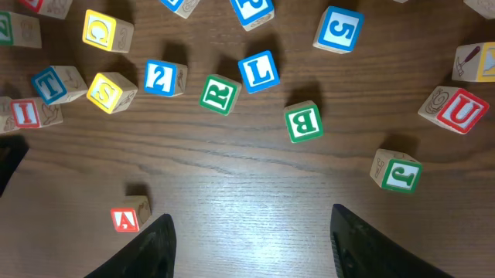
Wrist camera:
Where does the red-edged block at (465, 109) sit relative to the end effector, in its frame, along all three axes (inches)?
Answer: right 7.2 in, then up 0.3 in, then forward 5.1 in
Would moving the gripper 10 in in its pointing direction leave it still before the wooden block at (109, 32)? Return a boolean.
Answer: false
Check whether the wooden block at (109, 32) lies right of the TCP. Return a boolean.
Answer: false
